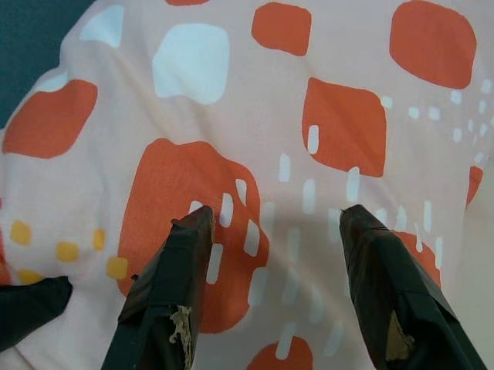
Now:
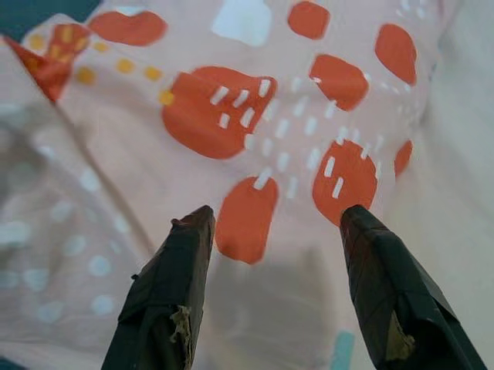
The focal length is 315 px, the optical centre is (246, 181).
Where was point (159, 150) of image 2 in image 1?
hidden
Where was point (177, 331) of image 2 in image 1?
on the gripper
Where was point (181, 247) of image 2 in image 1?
on the gripper
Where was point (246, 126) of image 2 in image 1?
hidden
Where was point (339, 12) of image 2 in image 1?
out of view
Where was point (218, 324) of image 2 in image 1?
hidden
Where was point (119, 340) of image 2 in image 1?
on the gripper
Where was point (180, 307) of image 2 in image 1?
on the gripper
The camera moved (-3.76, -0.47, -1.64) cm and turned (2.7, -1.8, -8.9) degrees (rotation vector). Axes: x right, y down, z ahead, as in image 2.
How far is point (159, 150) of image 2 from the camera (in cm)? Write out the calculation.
Match in image 1: hidden, so can't triangulate
Depth by eye ≈ 18.1 cm
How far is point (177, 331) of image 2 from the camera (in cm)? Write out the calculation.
Match in image 1: it moves with the camera, so can't triangulate
Depth by eye ≈ 6.8 cm
